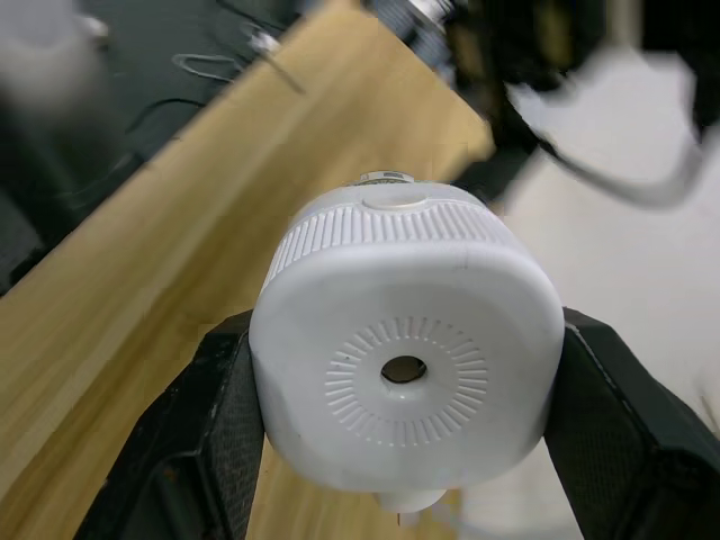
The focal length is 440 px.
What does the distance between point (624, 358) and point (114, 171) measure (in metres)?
0.431

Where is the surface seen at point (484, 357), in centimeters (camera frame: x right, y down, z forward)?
(2.2, 1.6, 8.0)

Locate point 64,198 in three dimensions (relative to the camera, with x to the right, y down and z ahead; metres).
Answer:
(-0.245, -0.060, 0.355)

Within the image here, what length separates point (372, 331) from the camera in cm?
7.9

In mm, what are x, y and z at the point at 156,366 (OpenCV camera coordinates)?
(-101, 47, 215)

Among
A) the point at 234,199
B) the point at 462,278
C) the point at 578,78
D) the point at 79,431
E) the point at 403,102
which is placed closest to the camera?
the point at 462,278

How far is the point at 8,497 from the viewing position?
0.165 metres

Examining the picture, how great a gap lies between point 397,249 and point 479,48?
12.5 cm

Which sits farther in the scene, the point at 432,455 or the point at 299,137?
the point at 299,137

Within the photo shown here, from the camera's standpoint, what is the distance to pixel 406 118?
0.486 m

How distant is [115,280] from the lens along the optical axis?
0.219 meters

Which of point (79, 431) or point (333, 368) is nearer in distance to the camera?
point (333, 368)

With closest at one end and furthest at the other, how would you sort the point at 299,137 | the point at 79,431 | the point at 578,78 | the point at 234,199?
the point at 578,78 → the point at 79,431 → the point at 234,199 → the point at 299,137

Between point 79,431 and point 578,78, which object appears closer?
point 578,78

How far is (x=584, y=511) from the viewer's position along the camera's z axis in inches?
2.78

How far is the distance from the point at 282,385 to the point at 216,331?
0.016m

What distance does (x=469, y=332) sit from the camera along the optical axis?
0.078 meters

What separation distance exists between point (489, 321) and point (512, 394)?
0.017 meters

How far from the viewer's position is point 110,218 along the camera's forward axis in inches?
9.09

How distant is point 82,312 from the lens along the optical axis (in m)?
0.205

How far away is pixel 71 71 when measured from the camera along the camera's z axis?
1.058ft

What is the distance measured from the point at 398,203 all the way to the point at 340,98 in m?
0.366
